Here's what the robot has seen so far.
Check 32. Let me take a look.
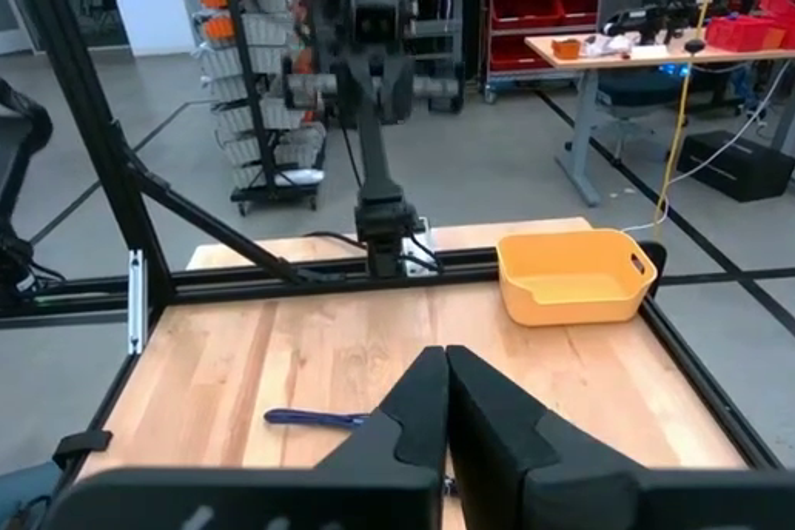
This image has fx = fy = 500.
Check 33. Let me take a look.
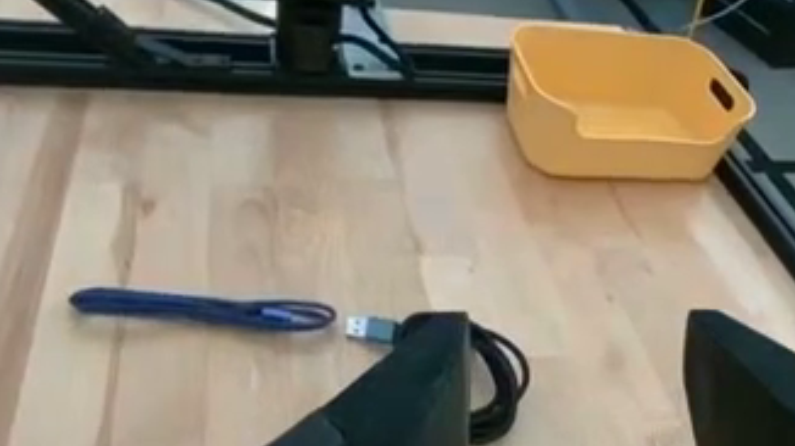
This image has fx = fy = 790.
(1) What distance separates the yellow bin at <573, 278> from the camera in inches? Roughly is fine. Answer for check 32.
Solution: I'd estimate 30in.
